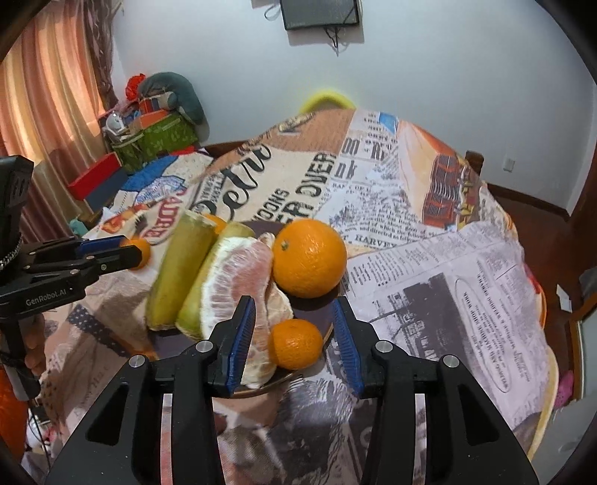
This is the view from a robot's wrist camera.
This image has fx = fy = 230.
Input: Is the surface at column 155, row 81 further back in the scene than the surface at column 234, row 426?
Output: yes
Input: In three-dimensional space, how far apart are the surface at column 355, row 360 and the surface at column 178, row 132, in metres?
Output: 1.726
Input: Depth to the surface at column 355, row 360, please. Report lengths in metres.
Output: 0.071
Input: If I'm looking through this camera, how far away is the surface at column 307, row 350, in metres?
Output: 0.136
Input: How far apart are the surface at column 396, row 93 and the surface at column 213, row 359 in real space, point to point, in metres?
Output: 1.412
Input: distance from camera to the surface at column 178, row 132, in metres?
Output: 1.332
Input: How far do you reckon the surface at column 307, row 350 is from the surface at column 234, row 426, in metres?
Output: 0.087
